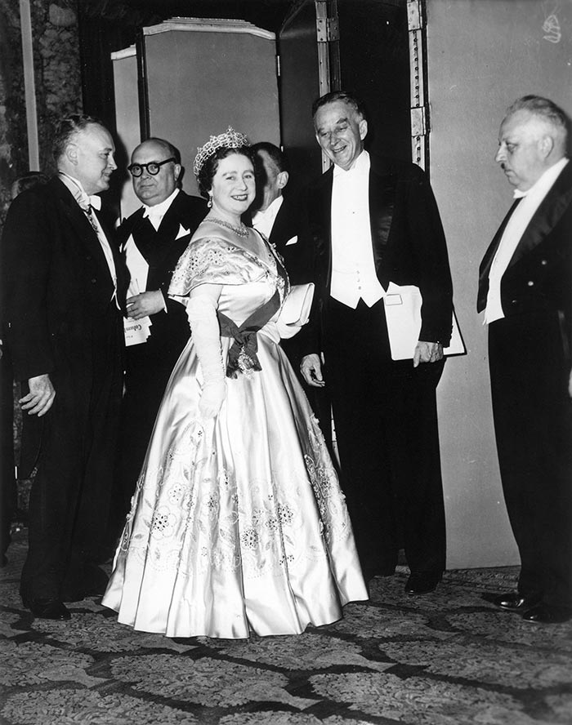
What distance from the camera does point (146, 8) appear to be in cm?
484

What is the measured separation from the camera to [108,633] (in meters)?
2.71

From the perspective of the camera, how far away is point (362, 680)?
7.34 feet

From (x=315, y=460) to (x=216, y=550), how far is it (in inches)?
18.5

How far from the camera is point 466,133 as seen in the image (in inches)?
126

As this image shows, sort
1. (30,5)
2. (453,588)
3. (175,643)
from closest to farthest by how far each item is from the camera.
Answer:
(175,643), (453,588), (30,5)

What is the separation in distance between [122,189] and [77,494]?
81.0 inches

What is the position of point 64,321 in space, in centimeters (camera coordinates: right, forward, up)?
(-79, 299, 15)

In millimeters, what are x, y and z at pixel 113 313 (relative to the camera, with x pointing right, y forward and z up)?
(-651, 3178, 183)

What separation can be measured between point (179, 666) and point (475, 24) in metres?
2.46

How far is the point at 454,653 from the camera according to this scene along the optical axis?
2412mm

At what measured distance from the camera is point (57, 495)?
2.96 m

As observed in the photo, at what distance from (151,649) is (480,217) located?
1.96 m

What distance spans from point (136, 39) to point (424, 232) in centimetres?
214

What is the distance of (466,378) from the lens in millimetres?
3299

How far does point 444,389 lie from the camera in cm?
329

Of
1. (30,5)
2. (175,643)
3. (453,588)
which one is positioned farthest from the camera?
(30,5)

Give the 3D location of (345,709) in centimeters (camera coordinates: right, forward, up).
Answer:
(14, 206, -85)

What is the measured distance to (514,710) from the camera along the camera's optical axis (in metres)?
2.01

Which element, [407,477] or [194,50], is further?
[194,50]

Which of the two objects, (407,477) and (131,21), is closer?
(407,477)

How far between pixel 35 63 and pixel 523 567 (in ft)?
11.3
